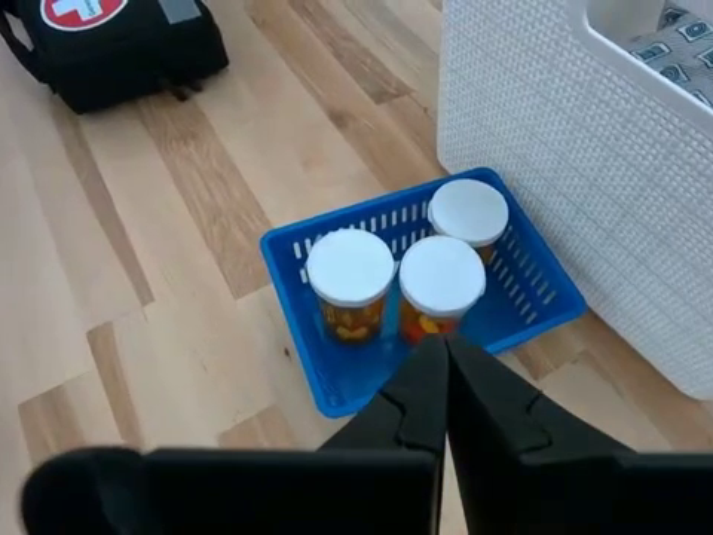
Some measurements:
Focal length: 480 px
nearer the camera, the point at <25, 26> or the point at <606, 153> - the point at <606, 153>
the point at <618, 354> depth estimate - 0.297 meters
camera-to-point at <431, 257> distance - 0.257 meters
